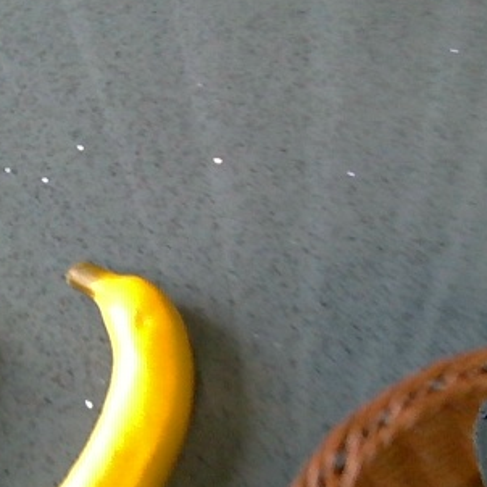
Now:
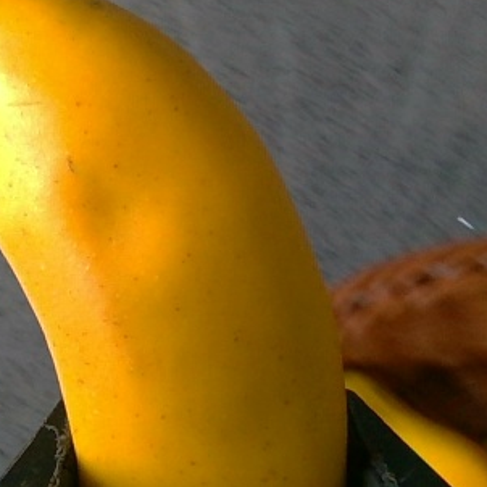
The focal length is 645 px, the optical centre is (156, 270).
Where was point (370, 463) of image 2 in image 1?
on the gripper
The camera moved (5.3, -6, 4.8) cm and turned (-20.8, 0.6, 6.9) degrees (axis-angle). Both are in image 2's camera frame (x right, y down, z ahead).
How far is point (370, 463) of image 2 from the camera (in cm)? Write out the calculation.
In image 1: it moves with the camera, so can't triangulate
Estimated depth ≈ 8.2 cm
